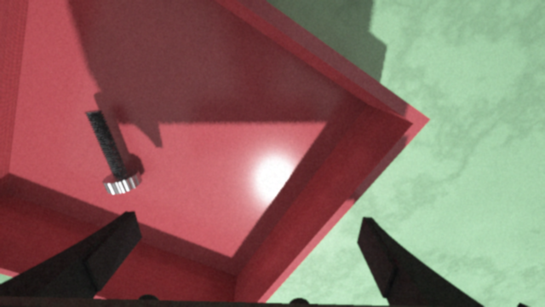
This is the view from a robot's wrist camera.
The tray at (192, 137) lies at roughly 5.2 inches from the camera.
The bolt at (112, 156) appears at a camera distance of 4.8 inches.
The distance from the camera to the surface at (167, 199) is 5.9 inches.
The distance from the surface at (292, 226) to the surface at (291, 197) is 0.8 inches.
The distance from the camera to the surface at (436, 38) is 4.5 inches.
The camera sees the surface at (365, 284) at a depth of 7.8 inches.
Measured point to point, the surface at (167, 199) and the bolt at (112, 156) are 1.8 inches apart.
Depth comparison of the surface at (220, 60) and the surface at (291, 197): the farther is the surface at (291, 197).
